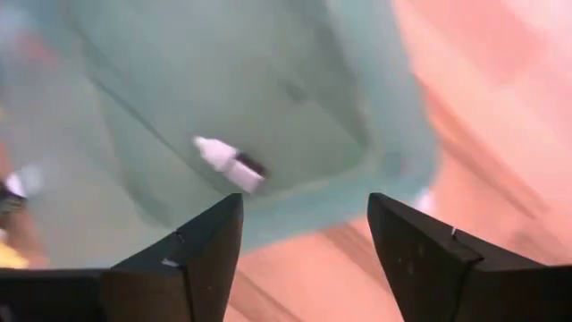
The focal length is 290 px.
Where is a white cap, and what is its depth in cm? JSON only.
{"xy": [228, 165], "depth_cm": 19.9}
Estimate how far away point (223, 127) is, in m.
0.197
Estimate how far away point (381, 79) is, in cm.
19.5
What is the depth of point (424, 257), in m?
0.075
